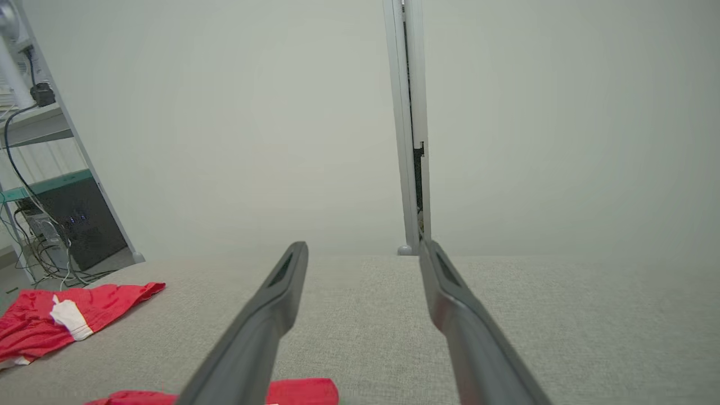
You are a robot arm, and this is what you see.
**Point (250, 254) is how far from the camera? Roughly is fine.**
86 cm

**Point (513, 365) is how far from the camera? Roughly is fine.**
6 cm

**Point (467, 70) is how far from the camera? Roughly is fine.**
55 cm

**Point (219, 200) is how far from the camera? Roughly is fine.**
81 cm

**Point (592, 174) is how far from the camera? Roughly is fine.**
57 cm

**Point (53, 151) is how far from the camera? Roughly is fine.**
216 cm

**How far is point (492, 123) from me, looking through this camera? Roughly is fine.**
58 cm

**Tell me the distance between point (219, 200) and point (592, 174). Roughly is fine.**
93 cm

